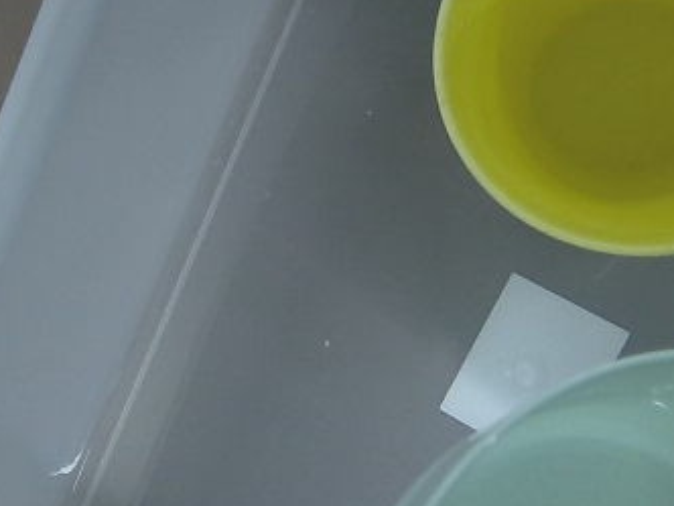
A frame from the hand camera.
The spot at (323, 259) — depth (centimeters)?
About 27.6 cm.

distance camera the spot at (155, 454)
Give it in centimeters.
I'd estimate 29.3 cm.

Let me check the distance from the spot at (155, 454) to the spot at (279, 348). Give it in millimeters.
53 mm or so.

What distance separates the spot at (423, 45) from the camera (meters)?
That's 0.266 m.

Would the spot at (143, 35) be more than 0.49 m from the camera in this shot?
no

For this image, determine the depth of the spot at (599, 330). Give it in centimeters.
That's 25.9 cm.

